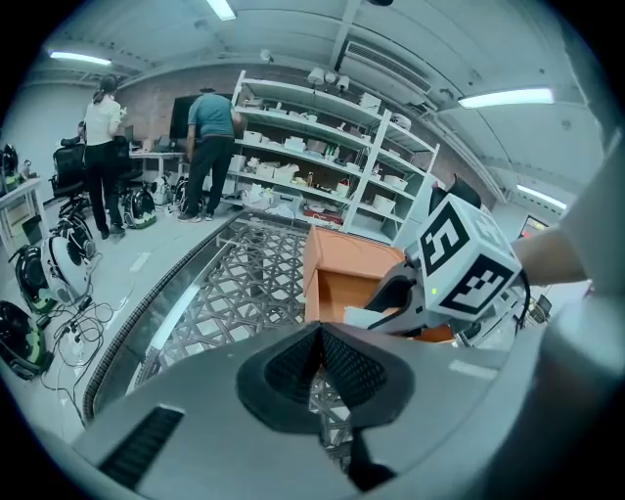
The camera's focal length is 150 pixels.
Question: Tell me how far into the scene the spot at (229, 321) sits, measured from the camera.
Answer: 0.17 metres or so.

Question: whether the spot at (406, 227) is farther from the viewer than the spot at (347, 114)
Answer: yes

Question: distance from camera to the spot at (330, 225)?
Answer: Somewhere near 2.03 metres.

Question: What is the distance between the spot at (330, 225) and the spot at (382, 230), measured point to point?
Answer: They're about 1.32 metres apart.

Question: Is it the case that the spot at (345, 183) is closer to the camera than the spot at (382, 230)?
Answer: yes

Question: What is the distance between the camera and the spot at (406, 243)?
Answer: 2.43 metres.

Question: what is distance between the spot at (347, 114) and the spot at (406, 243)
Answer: That's roughly 2.35 metres.

